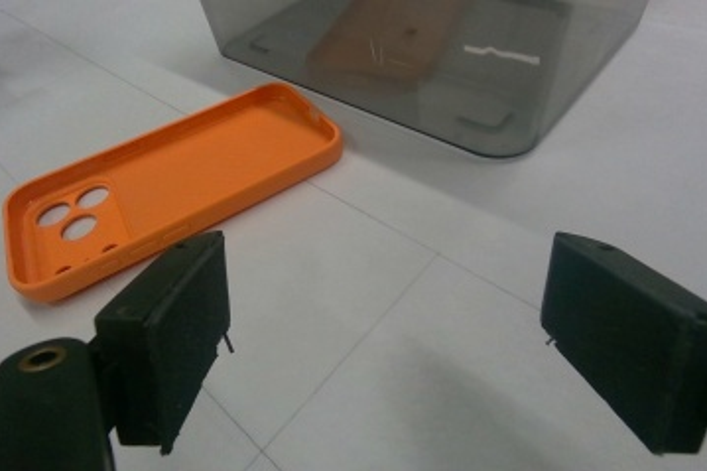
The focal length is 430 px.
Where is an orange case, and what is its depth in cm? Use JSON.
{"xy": [193, 172], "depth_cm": 21.4}
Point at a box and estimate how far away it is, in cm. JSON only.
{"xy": [473, 69], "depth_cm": 17.1}
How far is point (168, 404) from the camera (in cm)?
6.7
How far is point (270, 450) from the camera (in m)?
0.128
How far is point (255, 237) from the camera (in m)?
0.185
